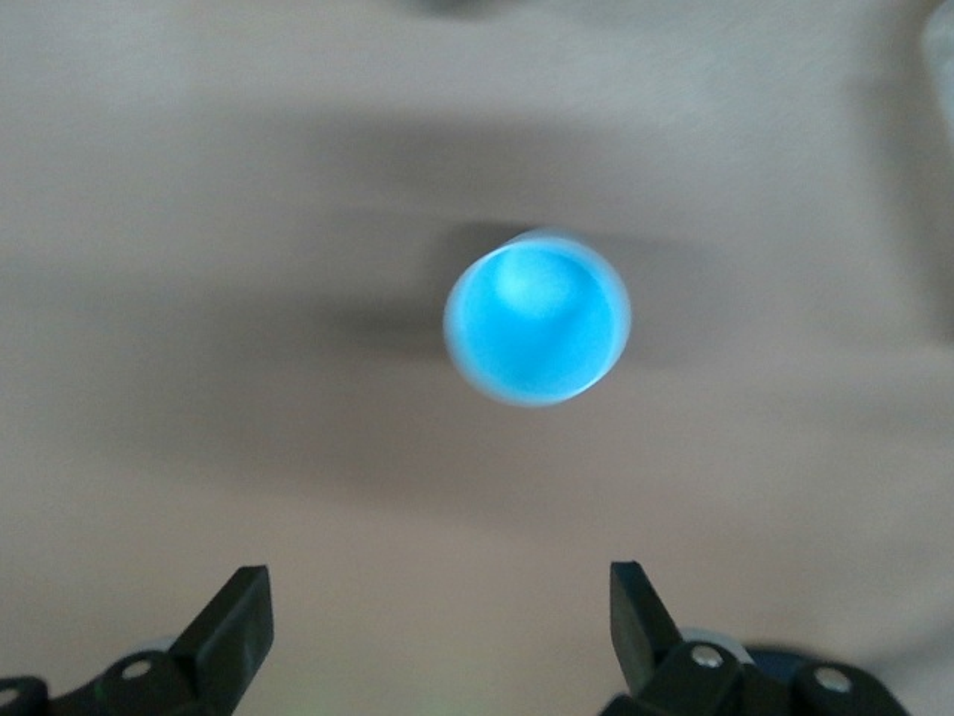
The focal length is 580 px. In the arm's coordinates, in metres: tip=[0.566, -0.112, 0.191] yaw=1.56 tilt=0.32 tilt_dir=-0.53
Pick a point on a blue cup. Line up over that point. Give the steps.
Blue cup: pixel (538, 312)
Spot straight below the gripper: (499, 377)
Error right in the picture: about 0.016 m
Error up in the picture: about 0.017 m
Picture right, in the arm's axes = (cos(yaw), sin(yaw)) = (cos(1.56), sin(1.56)) = (0.011, 1.000)
Picture up, in the arm's axes = (-sin(yaw), cos(yaw)) = (-1.000, 0.011)
Move = error right * picture right + error up * picture up = 0.016 * (0.011, 1.000) + 0.017 * (-1.000, 0.011) = (-0.017, 0.016) m
New position = tip + move = (0.566, -0.112) + (-0.017, 0.016) = (0.549, -0.096) m
Distance to move = sqrt((-0.017)^2 + 0.016^2) = 0.023 m
Already lined up (within 0.02 m)? 0.023 >= 0.02, so no
